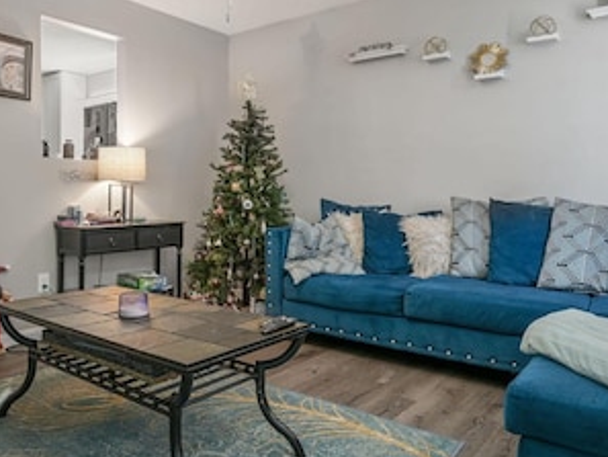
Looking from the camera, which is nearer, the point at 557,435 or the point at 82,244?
the point at 557,435

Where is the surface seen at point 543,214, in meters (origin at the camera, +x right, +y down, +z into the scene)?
(1.46, -0.11, 3.43)

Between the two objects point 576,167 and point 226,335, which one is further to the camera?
point 576,167

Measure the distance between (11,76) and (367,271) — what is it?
283cm

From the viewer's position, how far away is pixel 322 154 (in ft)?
15.5

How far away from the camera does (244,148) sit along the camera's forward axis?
15.0ft

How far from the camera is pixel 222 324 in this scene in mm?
2154

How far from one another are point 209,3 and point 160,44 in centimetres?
58

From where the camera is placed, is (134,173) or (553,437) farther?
(134,173)

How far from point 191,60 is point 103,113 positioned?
1.70 m

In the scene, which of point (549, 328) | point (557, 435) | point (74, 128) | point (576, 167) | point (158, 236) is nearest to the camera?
point (557, 435)

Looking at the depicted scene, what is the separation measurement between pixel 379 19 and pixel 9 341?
3722 millimetres

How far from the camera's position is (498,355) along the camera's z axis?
3.01m

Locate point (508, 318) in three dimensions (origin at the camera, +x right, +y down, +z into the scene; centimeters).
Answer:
(105, 46, 293)

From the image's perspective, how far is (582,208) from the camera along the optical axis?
10.9 feet

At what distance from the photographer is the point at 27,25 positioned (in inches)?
136

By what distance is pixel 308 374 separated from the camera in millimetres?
3146

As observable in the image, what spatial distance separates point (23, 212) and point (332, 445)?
2693mm

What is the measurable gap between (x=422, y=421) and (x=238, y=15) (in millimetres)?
3700

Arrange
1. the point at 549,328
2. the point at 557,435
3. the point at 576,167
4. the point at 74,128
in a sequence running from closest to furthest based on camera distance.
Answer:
the point at 557,435 < the point at 549,328 < the point at 576,167 < the point at 74,128

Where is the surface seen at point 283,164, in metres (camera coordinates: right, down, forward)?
(-0.22, -0.61, 4.88)

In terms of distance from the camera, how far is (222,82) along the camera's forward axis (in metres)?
5.16

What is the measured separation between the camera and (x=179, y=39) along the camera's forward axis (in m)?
4.65
